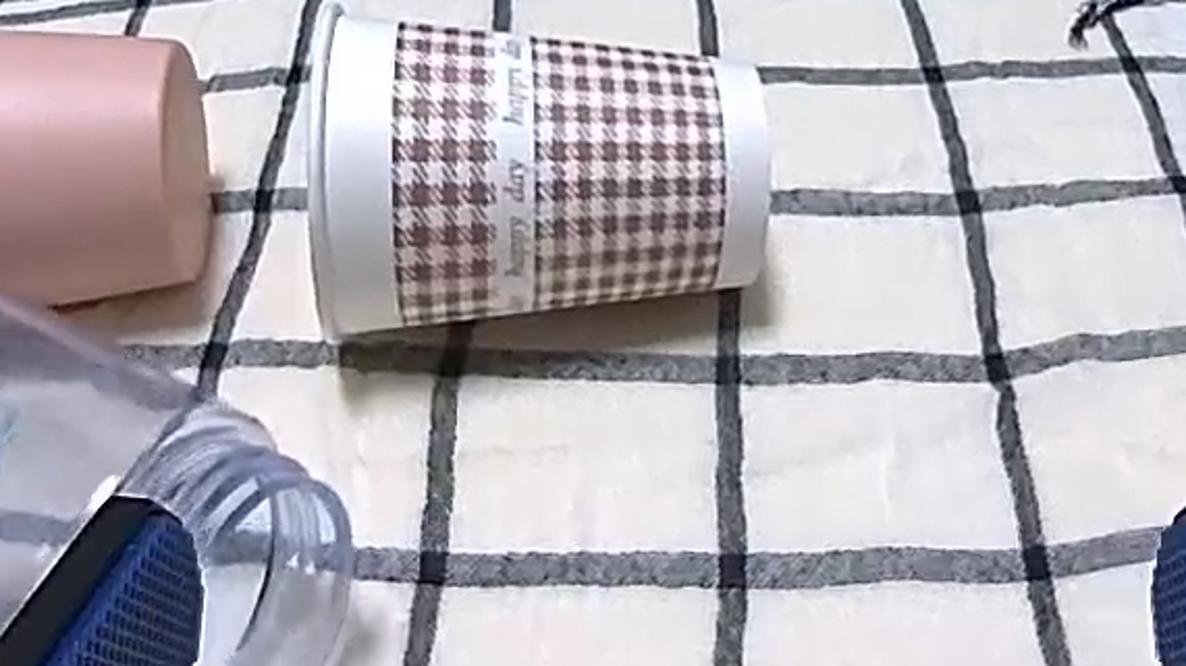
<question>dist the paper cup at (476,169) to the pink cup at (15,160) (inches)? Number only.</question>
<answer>4.2</answer>
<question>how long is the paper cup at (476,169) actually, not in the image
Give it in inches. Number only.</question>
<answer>3.7</answer>
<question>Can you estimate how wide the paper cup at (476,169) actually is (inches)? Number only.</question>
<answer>2.3</answer>
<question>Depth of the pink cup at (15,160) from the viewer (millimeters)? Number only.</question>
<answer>257</answer>
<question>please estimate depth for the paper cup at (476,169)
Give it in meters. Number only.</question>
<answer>0.252</answer>
